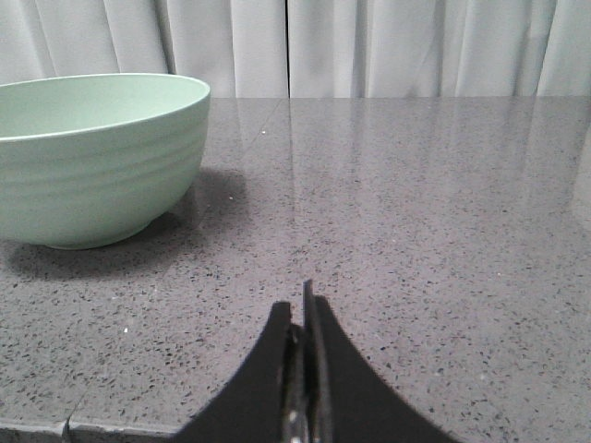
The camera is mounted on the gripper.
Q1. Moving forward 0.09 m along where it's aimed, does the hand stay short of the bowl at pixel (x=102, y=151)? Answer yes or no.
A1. Yes.

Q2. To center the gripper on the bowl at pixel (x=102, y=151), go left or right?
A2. Left!

